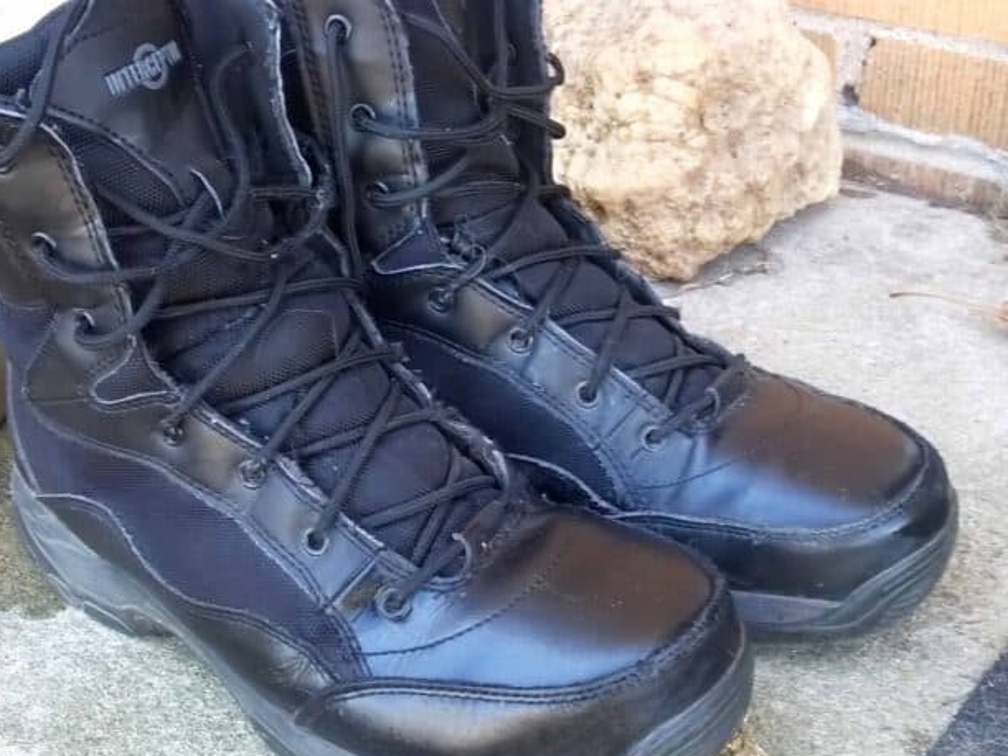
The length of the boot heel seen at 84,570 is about 4 inches.
